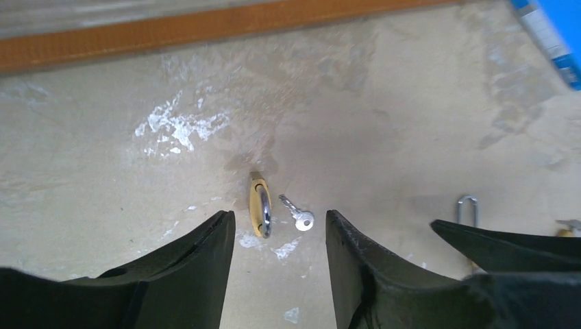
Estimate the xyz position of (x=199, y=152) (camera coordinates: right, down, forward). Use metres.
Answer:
(-0.085, -0.013, 0.260)

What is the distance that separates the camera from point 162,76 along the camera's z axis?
9.70 inches

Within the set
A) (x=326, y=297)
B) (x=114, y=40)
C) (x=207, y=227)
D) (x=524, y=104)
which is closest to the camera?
(x=207, y=227)

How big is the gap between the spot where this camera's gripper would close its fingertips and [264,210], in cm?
6.6

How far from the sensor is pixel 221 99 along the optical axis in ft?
0.847

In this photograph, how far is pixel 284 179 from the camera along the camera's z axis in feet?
0.913

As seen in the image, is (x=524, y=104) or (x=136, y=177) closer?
(x=136, y=177)

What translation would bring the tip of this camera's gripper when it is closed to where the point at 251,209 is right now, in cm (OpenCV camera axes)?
(-3.1, 1.3, 11.6)

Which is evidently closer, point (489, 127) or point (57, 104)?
point (57, 104)

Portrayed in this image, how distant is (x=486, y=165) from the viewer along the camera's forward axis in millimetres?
322

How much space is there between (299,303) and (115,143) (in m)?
0.227

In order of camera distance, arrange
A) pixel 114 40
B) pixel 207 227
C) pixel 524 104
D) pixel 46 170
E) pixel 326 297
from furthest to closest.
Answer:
1. pixel 524 104
2. pixel 326 297
3. pixel 46 170
4. pixel 114 40
5. pixel 207 227

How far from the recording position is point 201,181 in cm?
26.3

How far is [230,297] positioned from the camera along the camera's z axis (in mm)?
281

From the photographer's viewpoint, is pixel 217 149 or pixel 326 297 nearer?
pixel 217 149

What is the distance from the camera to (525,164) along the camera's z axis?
332 mm

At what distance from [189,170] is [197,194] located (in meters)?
0.023

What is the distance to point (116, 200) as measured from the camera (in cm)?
25.1

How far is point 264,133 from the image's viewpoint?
0.884 ft

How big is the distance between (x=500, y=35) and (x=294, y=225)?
0.959 ft

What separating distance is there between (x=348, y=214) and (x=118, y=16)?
0.867 feet

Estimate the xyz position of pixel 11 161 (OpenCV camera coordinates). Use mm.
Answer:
(-225, -5, 232)

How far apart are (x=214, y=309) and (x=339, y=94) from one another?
0.716ft

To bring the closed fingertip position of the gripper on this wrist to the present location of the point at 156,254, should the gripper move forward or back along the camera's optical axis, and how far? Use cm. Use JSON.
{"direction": "back", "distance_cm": 6.0}

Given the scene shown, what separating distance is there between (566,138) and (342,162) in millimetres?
277

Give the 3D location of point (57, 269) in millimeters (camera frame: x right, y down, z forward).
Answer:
(-202, 87, 248)

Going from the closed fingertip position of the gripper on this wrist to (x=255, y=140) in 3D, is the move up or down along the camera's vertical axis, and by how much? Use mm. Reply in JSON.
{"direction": "up", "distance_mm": 50}
